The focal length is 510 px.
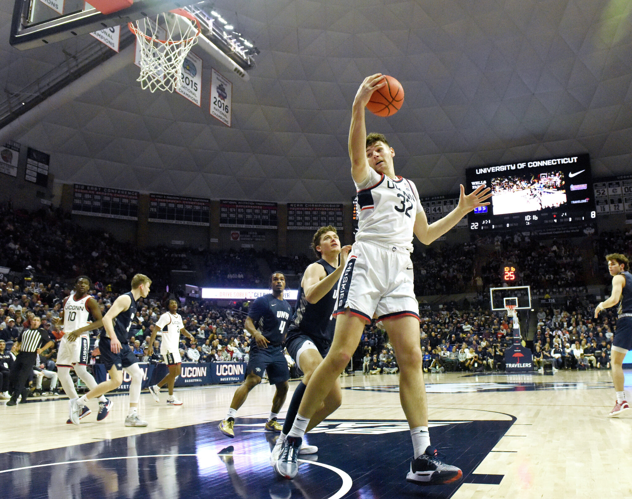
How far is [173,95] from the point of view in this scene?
26.0 metres

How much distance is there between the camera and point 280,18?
2300 centimetres

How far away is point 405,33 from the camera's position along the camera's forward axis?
23.8 m

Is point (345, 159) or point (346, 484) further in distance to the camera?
point (345, 159)

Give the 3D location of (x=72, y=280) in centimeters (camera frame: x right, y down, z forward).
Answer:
(-1213, 156, 2538)

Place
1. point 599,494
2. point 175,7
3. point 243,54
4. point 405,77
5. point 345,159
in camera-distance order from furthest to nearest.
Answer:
point 345,159, point 405,77, point 243,54, point 175,7, point 599,494

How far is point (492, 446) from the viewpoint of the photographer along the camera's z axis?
14.0 feet

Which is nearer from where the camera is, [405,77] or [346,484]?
[346,484]

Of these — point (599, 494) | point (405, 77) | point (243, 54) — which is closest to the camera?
point (599, 494)

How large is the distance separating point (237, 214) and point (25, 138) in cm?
1263

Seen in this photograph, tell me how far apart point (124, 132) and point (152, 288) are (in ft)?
28.0

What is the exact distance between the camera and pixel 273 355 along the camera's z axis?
579 cm

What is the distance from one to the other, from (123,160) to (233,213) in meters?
7.50

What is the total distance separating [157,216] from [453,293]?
61.9ft

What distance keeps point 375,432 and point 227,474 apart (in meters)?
2.20

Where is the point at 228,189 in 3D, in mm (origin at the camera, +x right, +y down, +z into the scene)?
(-5527, -3805, 32312)

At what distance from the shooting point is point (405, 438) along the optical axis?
490 centimetres

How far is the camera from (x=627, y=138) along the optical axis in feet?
86.5

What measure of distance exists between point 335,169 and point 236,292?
9632 millimetres

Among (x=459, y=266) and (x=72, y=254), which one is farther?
(x=459, y=266)

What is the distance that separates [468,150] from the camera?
28.9 m

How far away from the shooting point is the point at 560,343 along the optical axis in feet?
67.1

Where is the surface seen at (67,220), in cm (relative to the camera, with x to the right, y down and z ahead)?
(-1367, -159, 2806)
